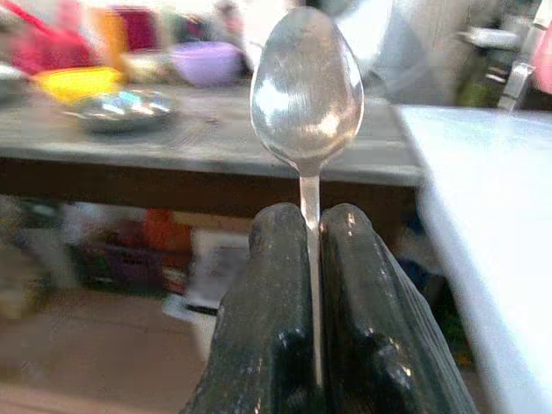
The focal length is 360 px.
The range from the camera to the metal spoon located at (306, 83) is 11.6 centimeters.
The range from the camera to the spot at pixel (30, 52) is 80.8 centimeters.
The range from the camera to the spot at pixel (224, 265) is 93.1 centimeters.
